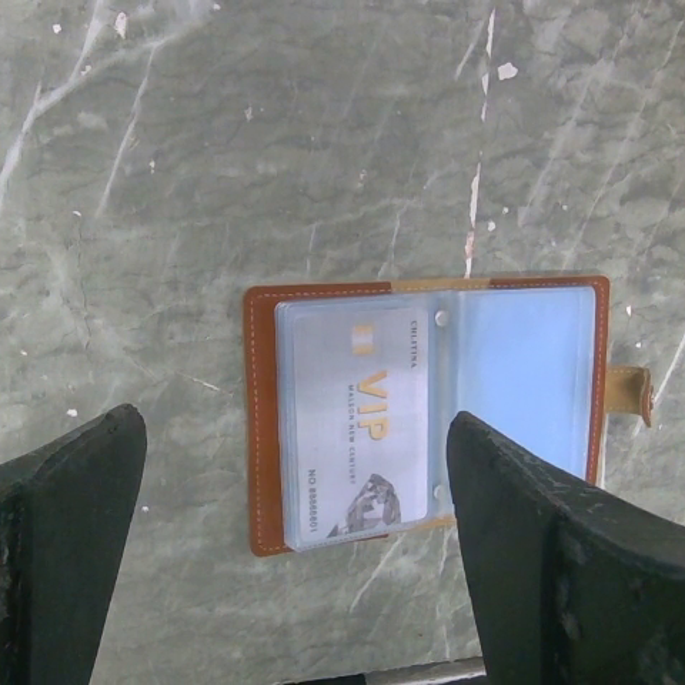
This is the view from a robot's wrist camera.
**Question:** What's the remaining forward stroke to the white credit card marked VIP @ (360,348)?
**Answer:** 6.3 centimetres.

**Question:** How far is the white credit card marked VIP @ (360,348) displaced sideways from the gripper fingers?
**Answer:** Right by 2.1 centimetres.

